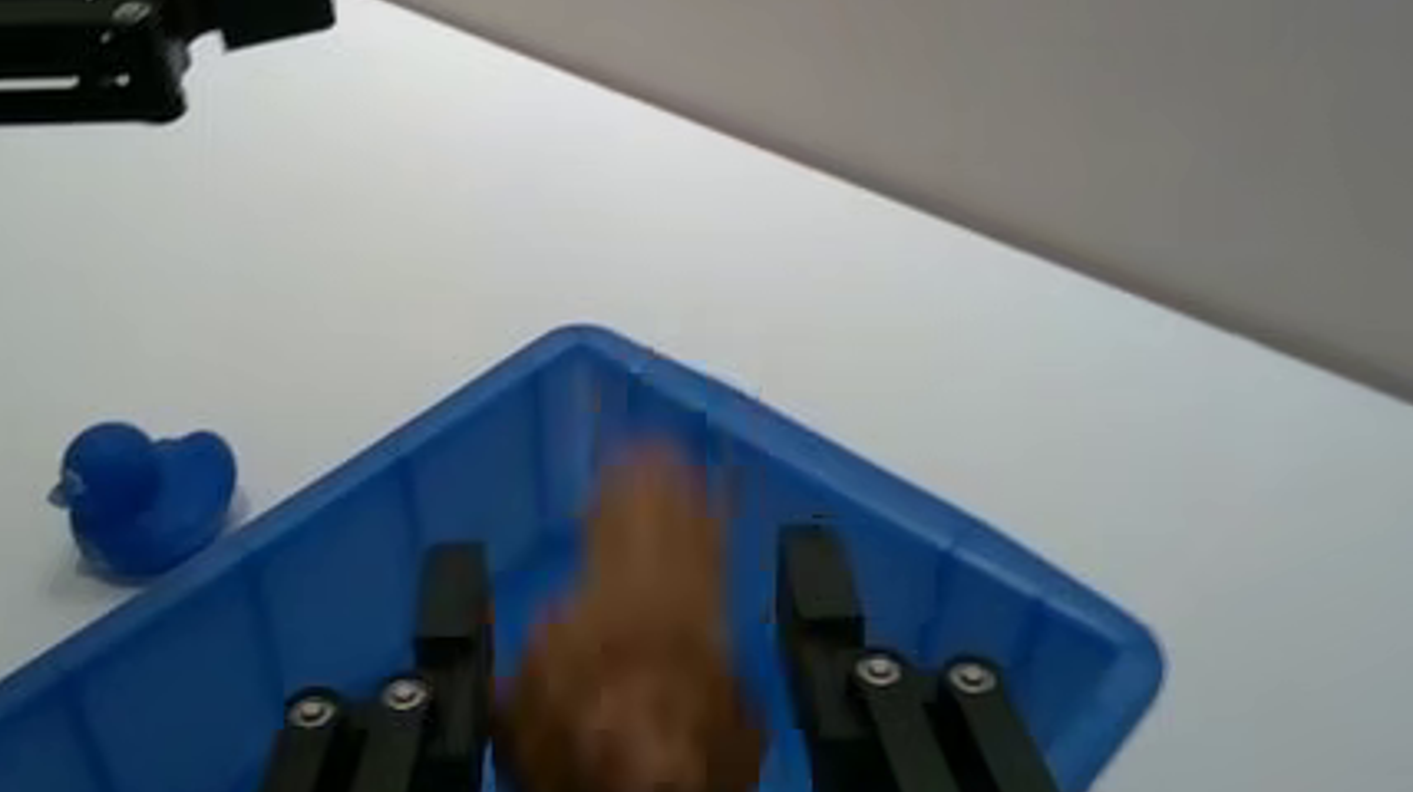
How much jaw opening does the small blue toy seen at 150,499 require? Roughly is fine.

2 inches.

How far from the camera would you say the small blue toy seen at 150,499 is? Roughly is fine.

15 inches.

